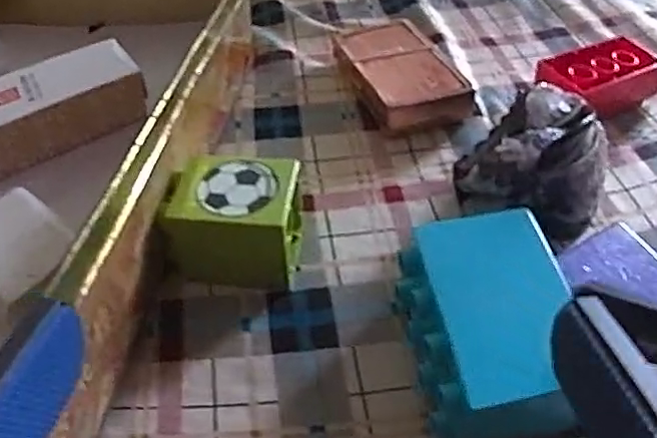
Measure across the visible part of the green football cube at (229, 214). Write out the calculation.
True size ≈ 4.3 cm
Edges: (224, 284), (235, 155)
Apparent size = √((235 - 224)² + (284 - 155)²) = 129 px
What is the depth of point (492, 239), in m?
0.172
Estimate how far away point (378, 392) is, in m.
0.165
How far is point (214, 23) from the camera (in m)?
0.240
